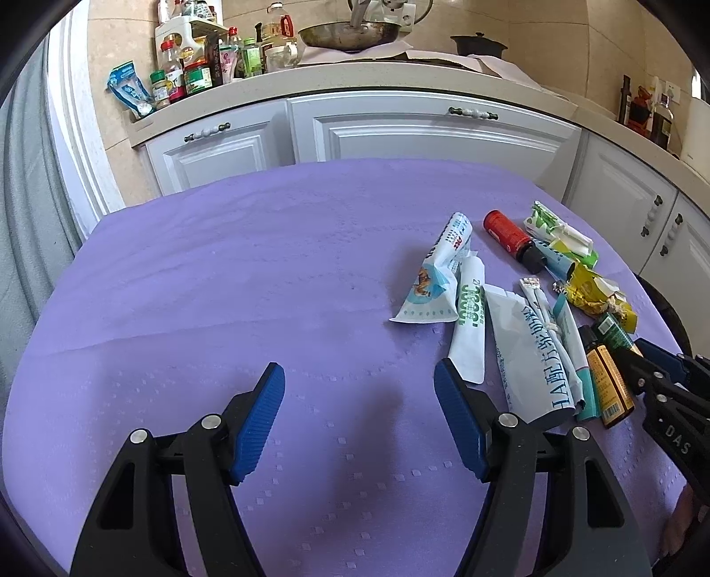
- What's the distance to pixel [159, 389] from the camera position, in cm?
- 13.6 cm.
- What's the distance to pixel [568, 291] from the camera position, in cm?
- 16.7 cm.
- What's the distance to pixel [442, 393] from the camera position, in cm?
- 10.5 cm.
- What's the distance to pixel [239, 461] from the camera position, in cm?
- 6.2 cm.
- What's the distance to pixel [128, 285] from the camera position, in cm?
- 20.9 cm.
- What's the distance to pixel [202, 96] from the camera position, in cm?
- 39.6 cm.
